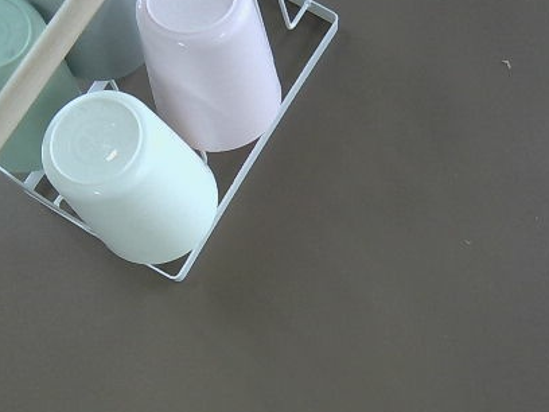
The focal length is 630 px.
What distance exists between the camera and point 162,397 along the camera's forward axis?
419mm

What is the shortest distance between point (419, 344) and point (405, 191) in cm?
10.7

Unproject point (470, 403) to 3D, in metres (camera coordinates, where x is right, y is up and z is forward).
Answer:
(0.130, -0.131, 0.405)

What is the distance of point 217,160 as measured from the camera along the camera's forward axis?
459mm

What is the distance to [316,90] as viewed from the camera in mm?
469

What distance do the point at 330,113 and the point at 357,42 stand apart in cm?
6.0

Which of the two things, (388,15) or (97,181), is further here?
(388,15)

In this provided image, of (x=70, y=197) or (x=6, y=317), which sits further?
(x=6, y=317)

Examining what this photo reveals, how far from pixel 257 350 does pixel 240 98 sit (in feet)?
0.58

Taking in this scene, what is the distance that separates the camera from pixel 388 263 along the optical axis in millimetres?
432

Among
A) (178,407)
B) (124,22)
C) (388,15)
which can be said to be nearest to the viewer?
(124,22)

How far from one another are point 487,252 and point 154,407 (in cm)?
25.3

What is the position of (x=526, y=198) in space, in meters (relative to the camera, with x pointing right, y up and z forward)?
(0.178, 0.005, 0.438)

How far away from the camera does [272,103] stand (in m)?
0.36

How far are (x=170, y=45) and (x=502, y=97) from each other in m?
0.26

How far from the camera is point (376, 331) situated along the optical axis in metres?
0.42

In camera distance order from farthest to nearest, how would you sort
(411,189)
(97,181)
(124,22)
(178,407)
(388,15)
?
(388,15)
(411,189)
(178,407)
(124,22)
(97,181)

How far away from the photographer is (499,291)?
42.2 cm

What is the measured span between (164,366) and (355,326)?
134 millimetres

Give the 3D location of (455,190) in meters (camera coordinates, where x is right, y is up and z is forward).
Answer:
(0.129, 0.011, 0.443)

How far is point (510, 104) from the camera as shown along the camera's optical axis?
0.46 meters

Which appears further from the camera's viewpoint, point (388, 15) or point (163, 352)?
point (388, 15)

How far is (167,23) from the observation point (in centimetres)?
30.7
